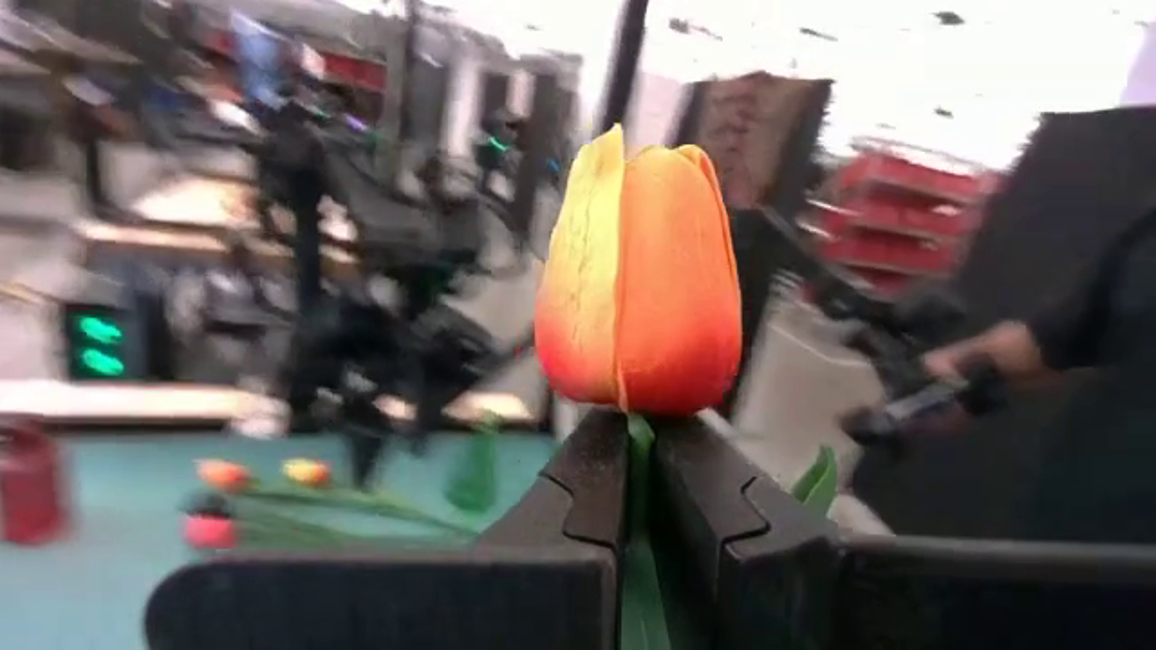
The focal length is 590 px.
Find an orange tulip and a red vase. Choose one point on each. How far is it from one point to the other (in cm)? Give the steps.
Orange tulip: pixel (636, 309), depth ~ 9.3 cm
Red vase: pixel (33, 511), depth ~ 57.1 cm
Difference across the image ~ 57.8 cm
Depth difference = 57.1 - 9.3 = 47.8 cm
Distance = sqrt(difference across the image**2 + depth difference**2) = sqrt(57.8**2 + 47.8**2) = 75.0 cm
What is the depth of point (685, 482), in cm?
7.2
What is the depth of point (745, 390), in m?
2.95
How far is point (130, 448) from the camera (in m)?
0.72
